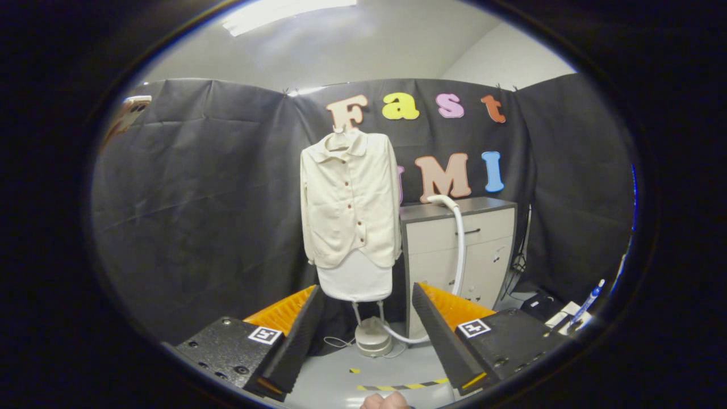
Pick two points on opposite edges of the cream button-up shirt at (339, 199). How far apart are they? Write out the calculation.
Real size ≈ 42.0 cm
Opposite edges: (301, 201), (399, 197)
Apparent size = sqrt((399 - 301)^2 + (201 - 197)^2) = 98 px
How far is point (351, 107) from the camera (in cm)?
100.2
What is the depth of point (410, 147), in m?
1.04
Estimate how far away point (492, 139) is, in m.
0.97
